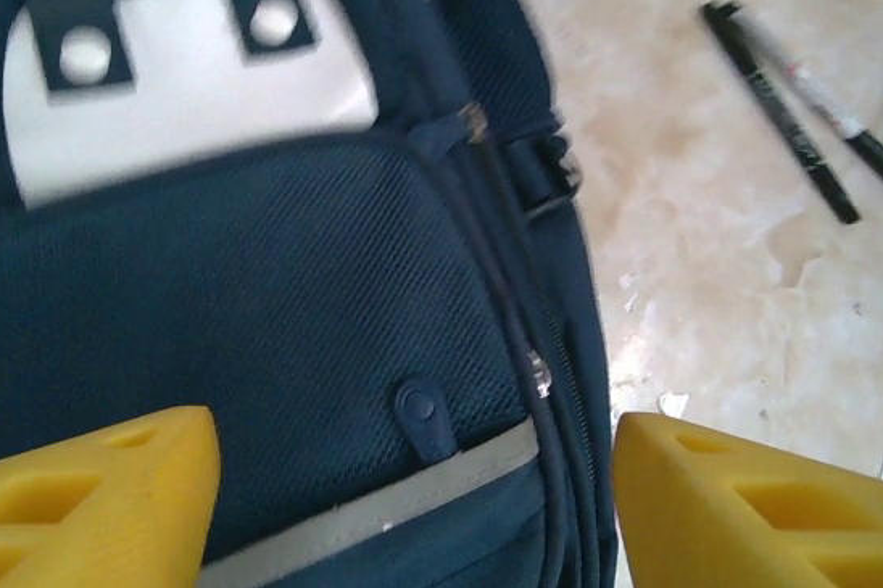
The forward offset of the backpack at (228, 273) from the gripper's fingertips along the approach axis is 8.3 centimetres.
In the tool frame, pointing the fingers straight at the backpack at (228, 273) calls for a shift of 5.3 centimetres to the left and 2.2 centimetres down.
